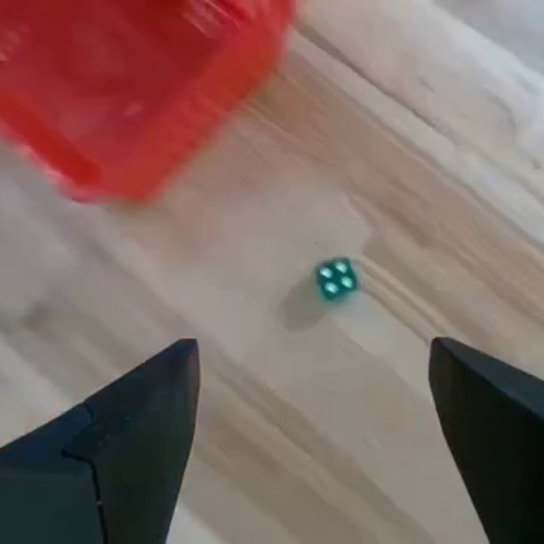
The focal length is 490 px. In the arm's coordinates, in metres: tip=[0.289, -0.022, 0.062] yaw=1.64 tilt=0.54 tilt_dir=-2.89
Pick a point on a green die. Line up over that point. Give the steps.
Green die: at (336, 280)
Spot straight below the gripper: (325, 355)
Gap right in the picture ≈ 0.004 m
Gap up in the picture ≈ 0.027 m
Picture right, in the arm's axes = (cos(yaw), sin(yaw)) = (cos(1.64), sin(1.64)) = (-0.069, 0.998)
Picture up, in the arm's axes = (-sin(yaw), cos(yaw)) = (-0.998, -0.069)
Move = gap right * picture right + gap up * picture up = 0.004 * (-0.069, 0.998) + 0.027 * (-0.998, -0.069) = (-0.027, 0.002) m
Target = tip + move = (0.289, -0.022) + (-0.027, 0.002) = (0.262, -0.020) m
Distance to move = sqrt((-0.027)^2 + 0.002^2) = 0.027 m
Lined up already (within 0.02 m)? 0.027 >= 0.02, so no
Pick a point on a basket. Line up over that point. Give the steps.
Basket: at (100, 76)
Spot straight below the gripper: (325, 355)
Gap right in the picture ≈ -0.094 m
Gap up in the picture ≈ 0.116 m
Picture right, in the arm's axes = (cos(yaw), sin(yaw)) = (cos(1.64), sin(1.64)) = (-0.069, 0.998)
Picture up, in the arm's axes = (-sin(yaw), cos(yaw)) = (-0.998, -0.069)
Move = gap right * picture right + gap up * picture up = -0.094 * (-0.069, 0.998) + 0.116 * (-0.998, -0.069) = (-0.109, -0.102) m
Target = tip + move = (0.289, -0.022) + (-0.109, -0.102) = (0.180, -0.124) m
Distance to move = sqrt((-0.109)^2 + (-0.102)^2) = 0.149 m
Lined up already (within 0.02 m)? 0.149 >= 0.02, so no
